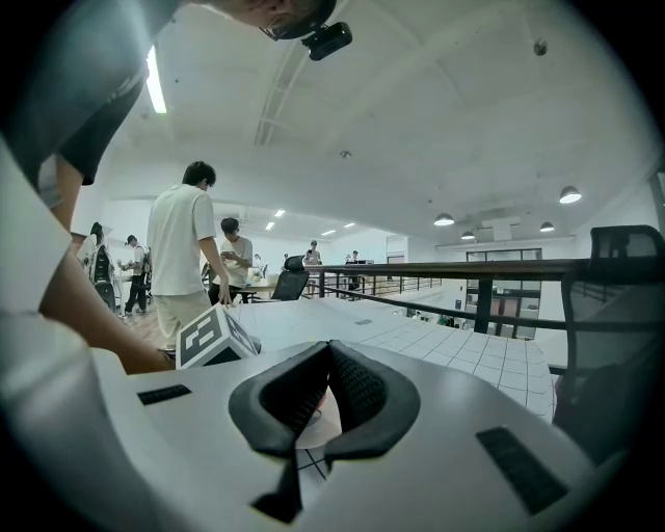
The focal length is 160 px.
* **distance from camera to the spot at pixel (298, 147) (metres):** 2.81
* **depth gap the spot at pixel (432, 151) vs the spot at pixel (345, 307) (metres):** 1.55
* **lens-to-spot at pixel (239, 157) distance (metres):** 2.36
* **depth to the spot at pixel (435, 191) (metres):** 3.71
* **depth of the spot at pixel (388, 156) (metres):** 2.91
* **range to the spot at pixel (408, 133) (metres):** 2.23
